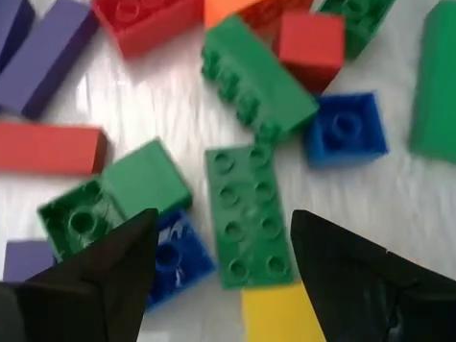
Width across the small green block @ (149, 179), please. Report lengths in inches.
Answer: Approx. 1.2 inches
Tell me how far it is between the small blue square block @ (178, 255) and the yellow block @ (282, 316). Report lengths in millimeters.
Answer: Approx. 52 millimeters
